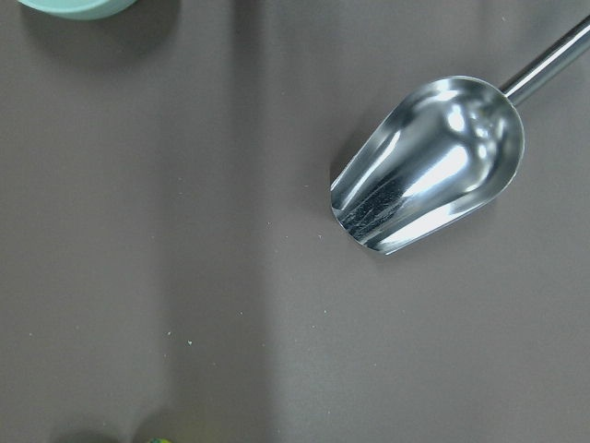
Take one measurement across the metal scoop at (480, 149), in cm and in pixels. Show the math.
True size ≈ 9.4 cm
Edge pixels: (442, 78), (502, 190)
Apparent size = √((502 - 442)² + (190 - 78)²) = 127 px
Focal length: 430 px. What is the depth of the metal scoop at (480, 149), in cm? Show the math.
Depth = focal length × true size / apparent size = 430 × 9.4 / 127 = 31.8 cm
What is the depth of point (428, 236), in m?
0.349
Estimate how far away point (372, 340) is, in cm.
35.7
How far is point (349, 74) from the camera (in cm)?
34.4
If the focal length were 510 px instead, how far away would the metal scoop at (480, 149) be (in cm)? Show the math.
Depth = focal length × true size / apparent size = 510 × 9.4 / 127 = 37.7 cm
